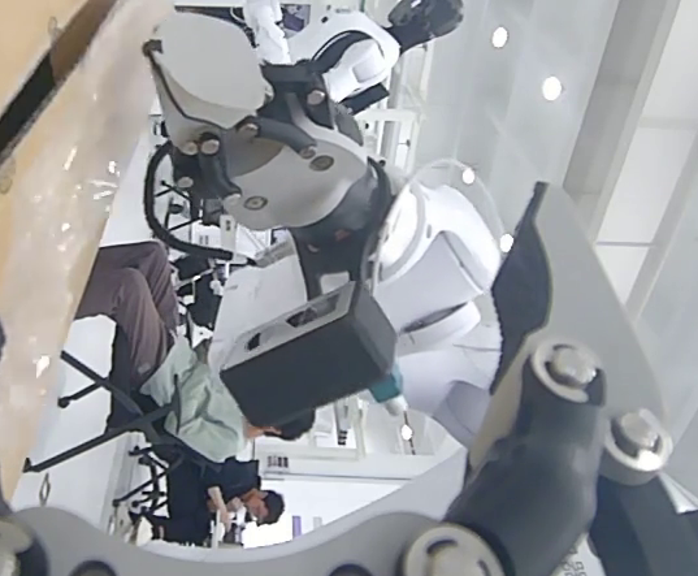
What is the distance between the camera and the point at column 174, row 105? 24.6 centimeters.
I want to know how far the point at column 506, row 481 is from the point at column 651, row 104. Somewhere around 590.1 centimeters.
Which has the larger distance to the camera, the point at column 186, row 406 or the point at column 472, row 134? The point at column 472, row 134, I'd say.
